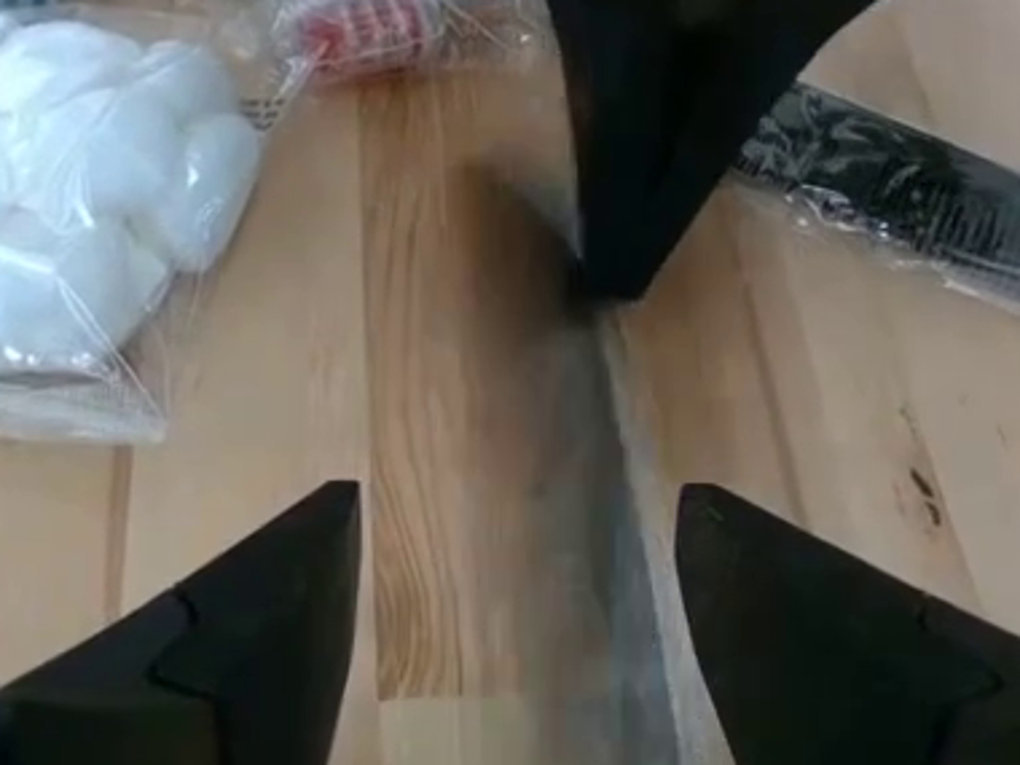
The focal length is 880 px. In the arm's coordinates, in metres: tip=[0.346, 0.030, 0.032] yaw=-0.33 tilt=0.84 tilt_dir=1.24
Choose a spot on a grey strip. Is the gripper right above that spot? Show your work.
Grey strip: pixel (632, 551)
Spot straight below the gripper: (496, 601)
Error right in the picture ≈ 0.024 m
Error up in the picture ≈ 0.009 m
Picture right, in the arm's axes = (cos(yaw), sin(yaw)) = (cos(-0.33), sin(-0.33)) = (0.946, -0.324)
Picture up, in the arm's axes = (-sin(yaw), cos(yaw)) = (0.324, 0.946)
Move = error right × picture right + error up × picture up = 0.024 × (0.946, -0.324) + 0.009 × (0.324, 0.946) = (0.026, 0.001) m
Goal = tip + move = (0.346, 0.030) + (0.026, 0.001) = (0.372, 0.031) m
Length of the move = √(0.026² + 0.001²) = 0.026 m
Lined up (within 0.02 m)? 0.026 ≥ 0.02, so no
